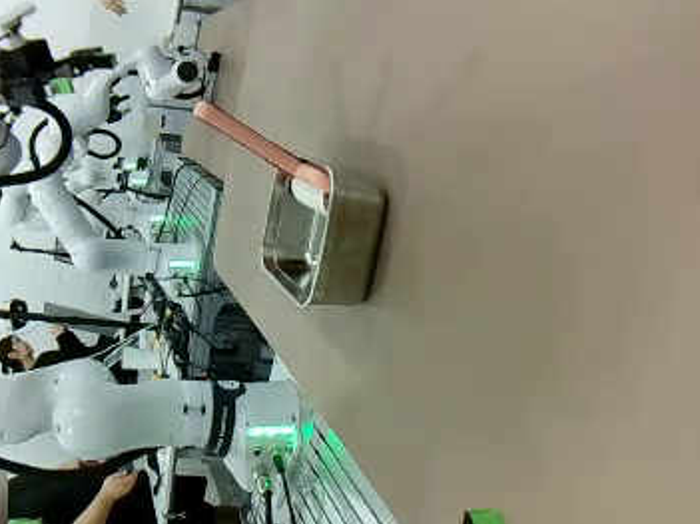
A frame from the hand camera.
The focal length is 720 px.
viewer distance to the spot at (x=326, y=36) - 84 cm
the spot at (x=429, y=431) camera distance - 52 cm
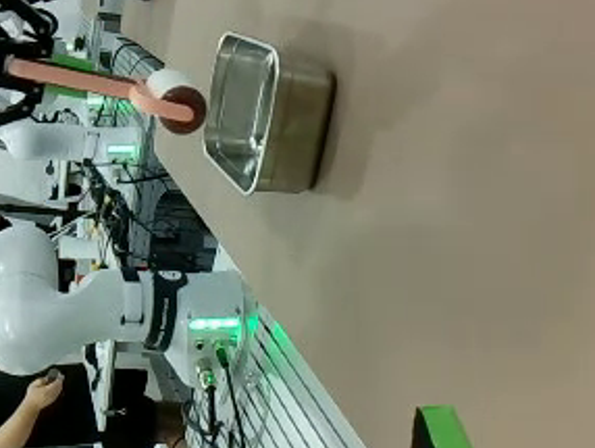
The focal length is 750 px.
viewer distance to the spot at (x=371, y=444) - 52 cm
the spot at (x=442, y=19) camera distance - 48 cm
